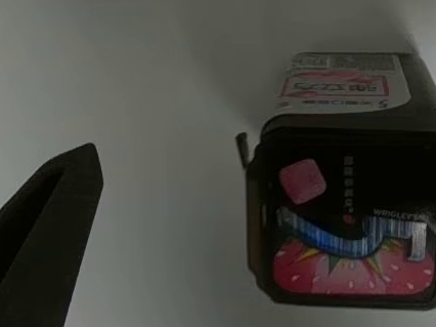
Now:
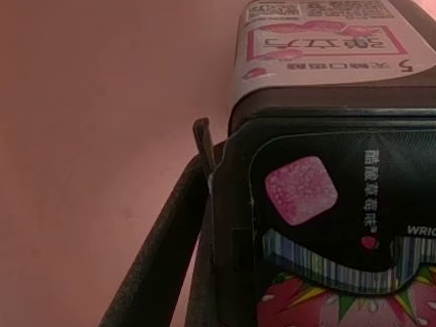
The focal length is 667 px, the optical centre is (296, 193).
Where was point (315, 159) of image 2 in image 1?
moved
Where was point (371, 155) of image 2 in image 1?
moved
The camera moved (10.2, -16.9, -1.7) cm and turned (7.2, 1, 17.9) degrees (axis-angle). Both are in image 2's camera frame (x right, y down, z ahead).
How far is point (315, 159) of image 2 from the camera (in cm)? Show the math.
Same point in image 1: it moved, so can't triangulate
Depth ≈ 8.2 cm
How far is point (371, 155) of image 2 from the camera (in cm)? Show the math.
Same point in image 1: it moved, so can't triangulate
Depth ≈ 8.3 cm
